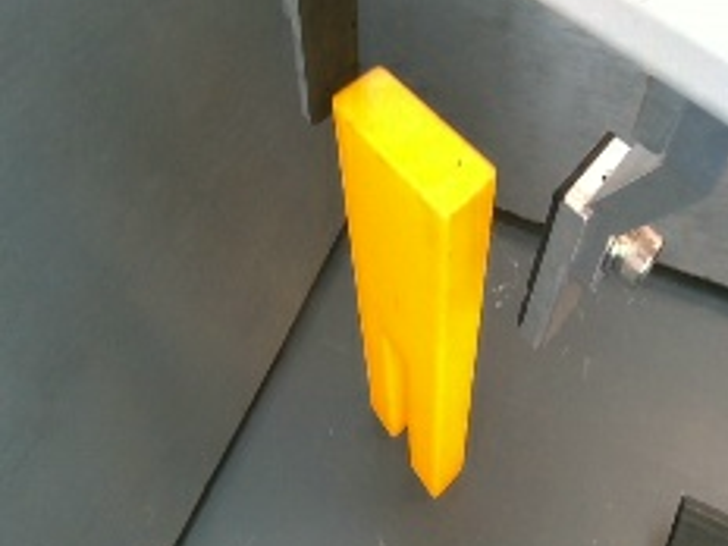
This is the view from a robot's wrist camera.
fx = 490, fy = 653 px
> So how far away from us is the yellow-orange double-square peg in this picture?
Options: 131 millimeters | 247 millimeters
131 millimeters
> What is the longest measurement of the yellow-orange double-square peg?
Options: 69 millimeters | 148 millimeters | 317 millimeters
148 millimeters
